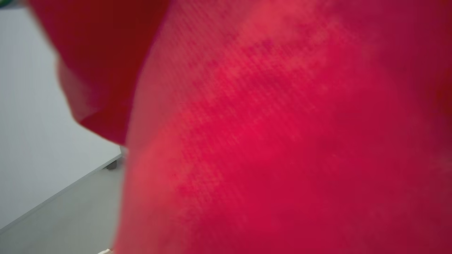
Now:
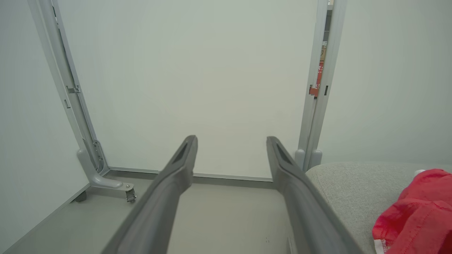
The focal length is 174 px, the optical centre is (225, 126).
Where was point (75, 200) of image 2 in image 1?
[107, 167]
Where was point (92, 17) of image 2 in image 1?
out of view
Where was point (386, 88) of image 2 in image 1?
out of view
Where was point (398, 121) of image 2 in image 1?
out of view
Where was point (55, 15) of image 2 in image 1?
out of view
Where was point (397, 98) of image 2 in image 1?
out of view
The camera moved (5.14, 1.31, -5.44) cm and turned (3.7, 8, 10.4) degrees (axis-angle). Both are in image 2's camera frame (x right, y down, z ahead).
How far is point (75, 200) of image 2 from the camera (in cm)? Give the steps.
Same point in image 1: (107, 167)
Lens distortion: too large to triangulate
Depth ≈ 77.4 cm
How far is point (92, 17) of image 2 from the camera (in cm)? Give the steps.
Same point in image 1: out of view, so can't triangulate
Depth ≈ 63.0 cm
